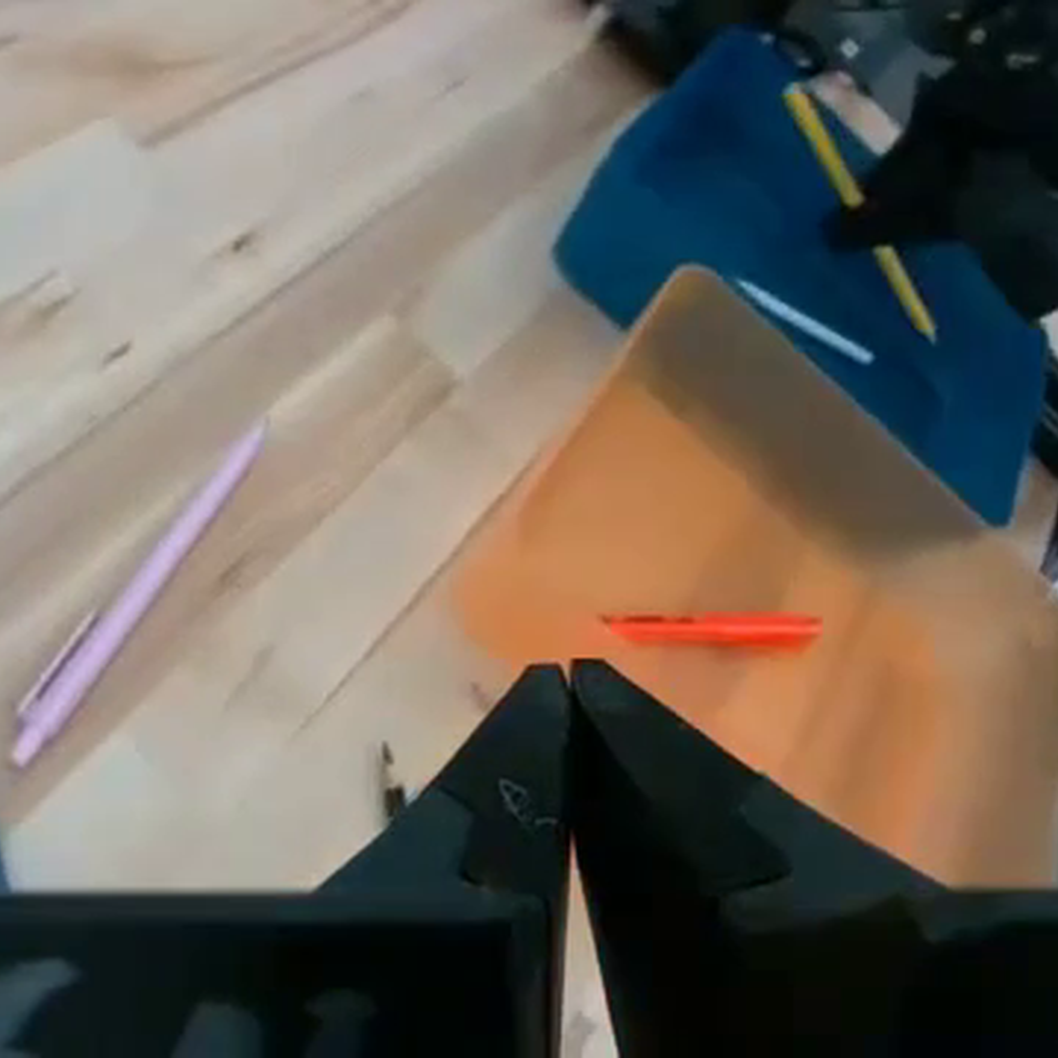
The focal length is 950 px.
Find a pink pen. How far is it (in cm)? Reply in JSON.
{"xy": [89, 650], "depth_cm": 29.2}
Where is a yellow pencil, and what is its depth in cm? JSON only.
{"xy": [806, 119], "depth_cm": 51.7}
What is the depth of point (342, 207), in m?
0.417
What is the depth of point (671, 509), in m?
0.438
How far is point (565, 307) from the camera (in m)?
0.460
